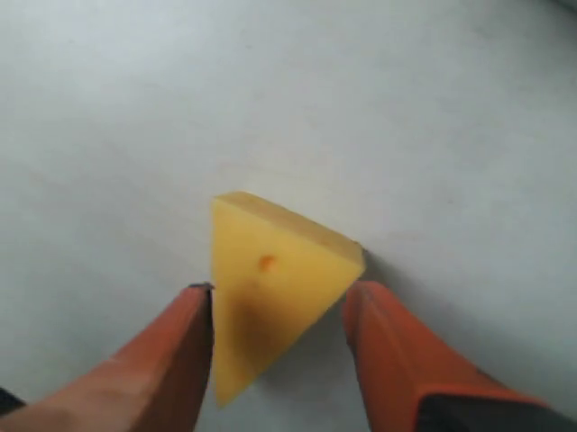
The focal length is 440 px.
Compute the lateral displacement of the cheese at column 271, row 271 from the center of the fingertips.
4 mm left.

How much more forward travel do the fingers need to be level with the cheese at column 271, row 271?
20 mm.

